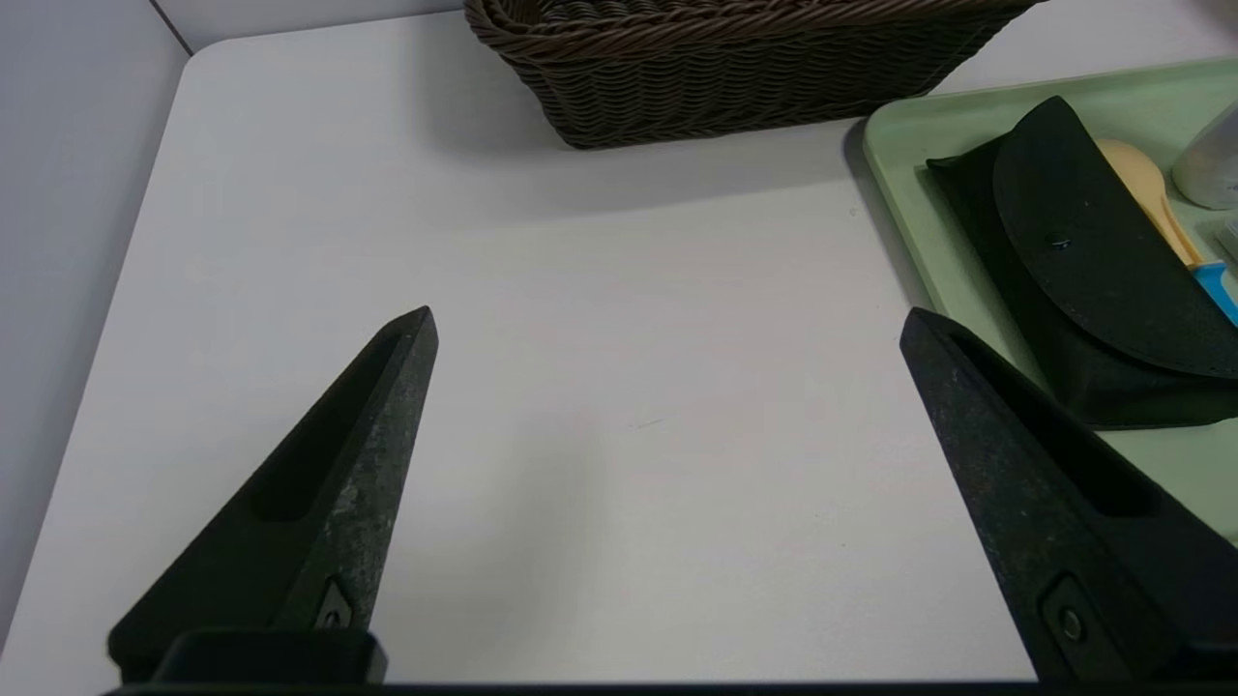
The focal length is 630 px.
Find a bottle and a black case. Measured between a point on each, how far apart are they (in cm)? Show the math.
Bottle: pixel (1205, 167), depth ≈ 31.0 cm
Black case: pixel (1128, 332), depth ≈ 26.1 cm
Difference across the image ≈ 11.5 cm
Depth difference = 31.0 - 26.1 = 4.9 cm
Straight-line distance = √(difference across the image² + depth difference²) = √(11.5² + 4.9²) = 12.5 cm
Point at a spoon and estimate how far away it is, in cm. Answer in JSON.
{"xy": [1136, 170], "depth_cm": 31.9}
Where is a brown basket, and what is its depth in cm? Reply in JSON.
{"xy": [646, 71], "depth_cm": 30.2}
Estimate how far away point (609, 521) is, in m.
0.27
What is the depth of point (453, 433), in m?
0.29
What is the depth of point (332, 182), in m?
0.38
